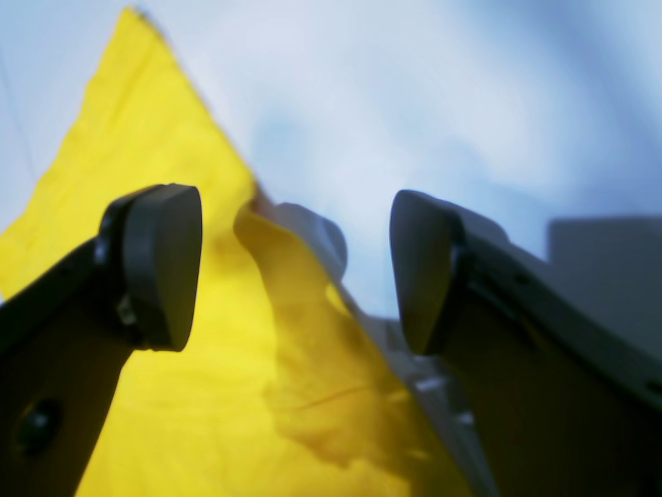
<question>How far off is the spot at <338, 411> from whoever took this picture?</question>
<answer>Its depth is about 13.7cm.</answer>
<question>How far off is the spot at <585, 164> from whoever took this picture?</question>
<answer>Its depth is about 11.1cm.</answer>
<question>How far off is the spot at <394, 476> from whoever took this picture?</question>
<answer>Its depth is about 13.2cm.</answer>
